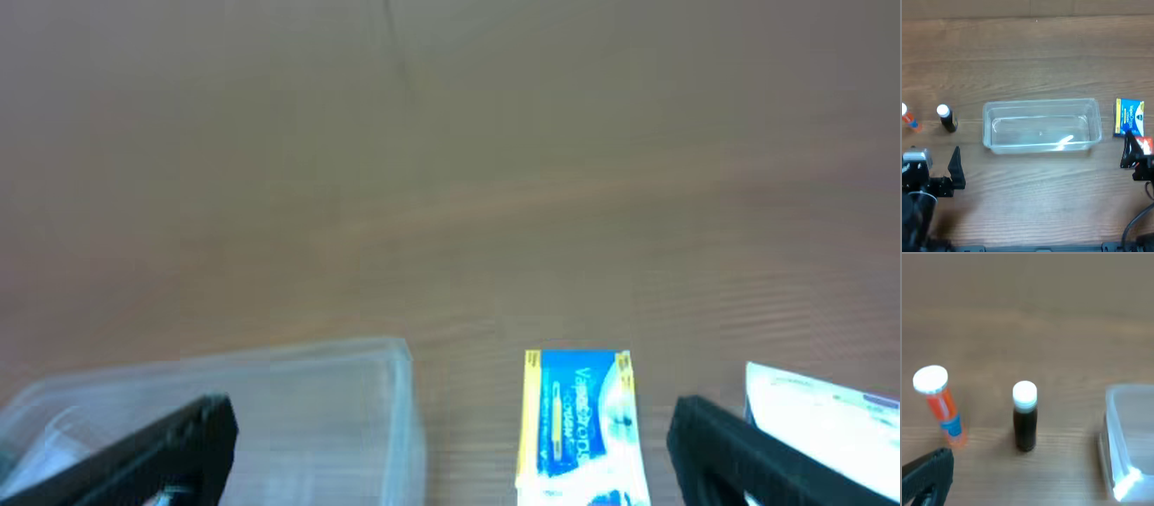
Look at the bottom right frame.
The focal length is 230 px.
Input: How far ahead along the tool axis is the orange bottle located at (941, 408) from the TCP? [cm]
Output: 15.0 centimetres
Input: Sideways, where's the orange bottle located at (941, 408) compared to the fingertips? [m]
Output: left 0.139 metres
